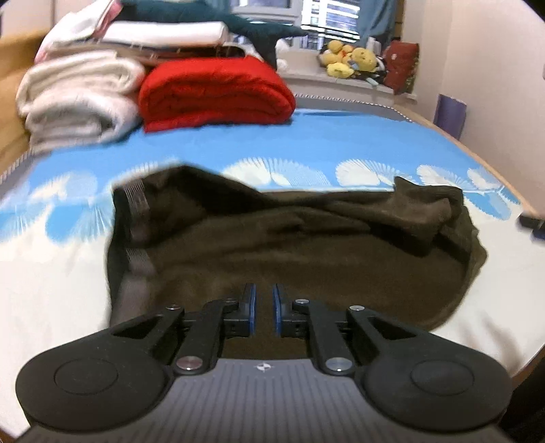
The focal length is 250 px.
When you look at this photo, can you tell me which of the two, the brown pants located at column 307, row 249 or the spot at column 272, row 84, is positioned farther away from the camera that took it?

The spot at column 272, row 84, by depth.

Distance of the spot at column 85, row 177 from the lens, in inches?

23.1 inches.

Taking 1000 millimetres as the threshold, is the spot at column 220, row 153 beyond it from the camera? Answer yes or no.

No.

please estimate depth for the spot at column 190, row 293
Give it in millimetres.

I'd estimate 340 millimetres.

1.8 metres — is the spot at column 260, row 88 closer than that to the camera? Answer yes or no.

Yes.

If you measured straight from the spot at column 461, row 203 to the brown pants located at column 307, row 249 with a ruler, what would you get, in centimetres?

Straight line: 38.8 centimetres.

